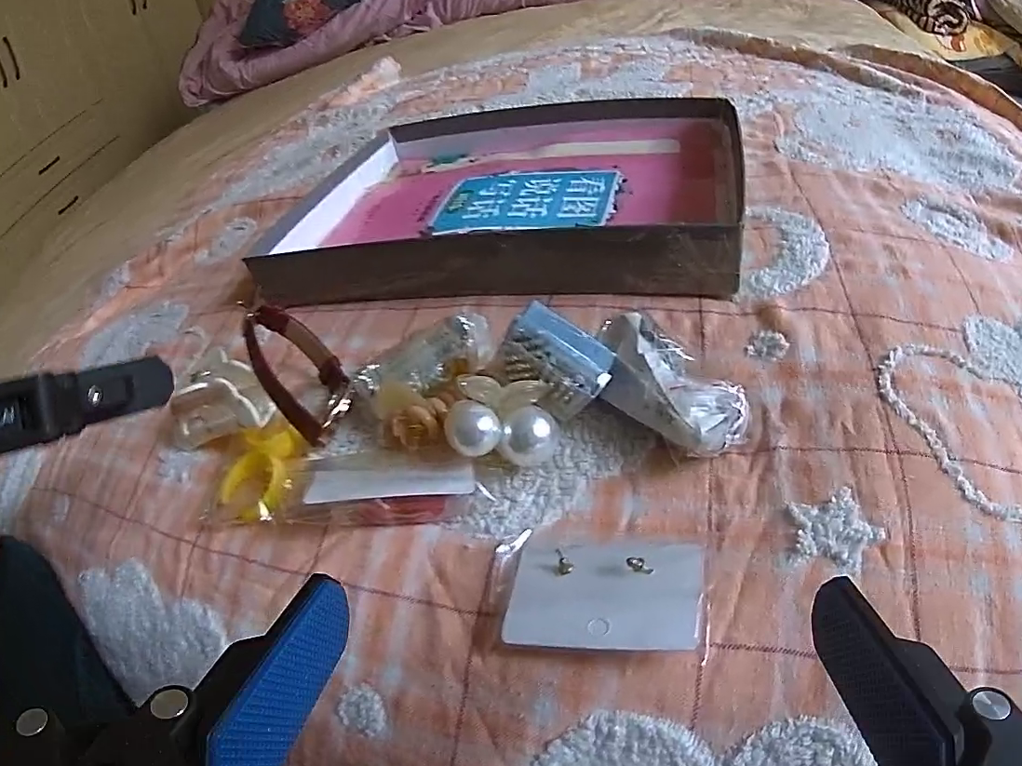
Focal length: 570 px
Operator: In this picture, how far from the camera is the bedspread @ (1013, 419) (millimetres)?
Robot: ~201 millimetres.
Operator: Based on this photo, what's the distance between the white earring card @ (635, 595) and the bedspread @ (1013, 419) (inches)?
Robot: ~7.2 inches.
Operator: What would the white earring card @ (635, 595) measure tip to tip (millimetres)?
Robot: ~64 millimetres.
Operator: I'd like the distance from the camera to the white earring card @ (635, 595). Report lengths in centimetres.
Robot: ~18.1 centimetres.
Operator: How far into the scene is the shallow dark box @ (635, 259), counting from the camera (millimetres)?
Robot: ~269 millimetres.
